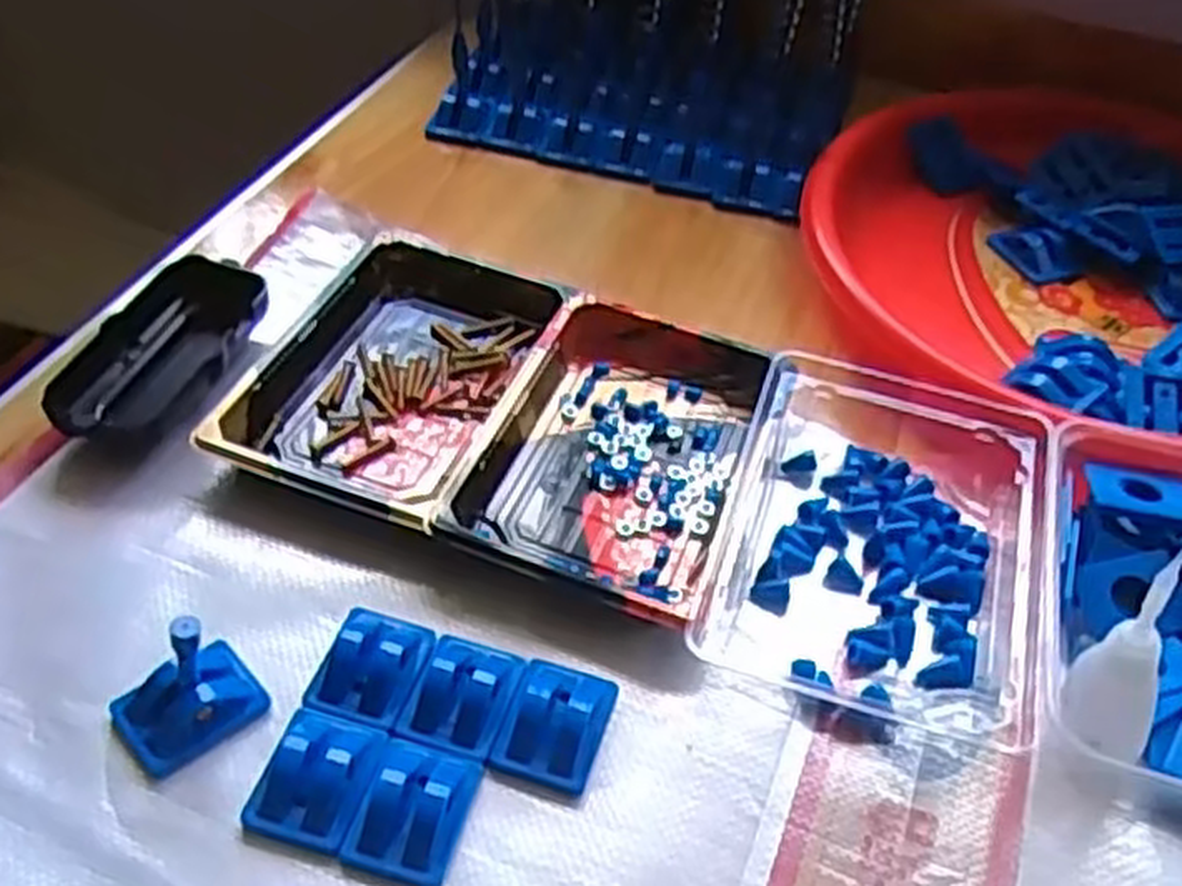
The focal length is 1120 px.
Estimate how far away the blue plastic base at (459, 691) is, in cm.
38.8
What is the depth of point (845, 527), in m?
0.43
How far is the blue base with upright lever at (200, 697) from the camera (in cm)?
36.9
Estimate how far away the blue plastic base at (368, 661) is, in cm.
39.4
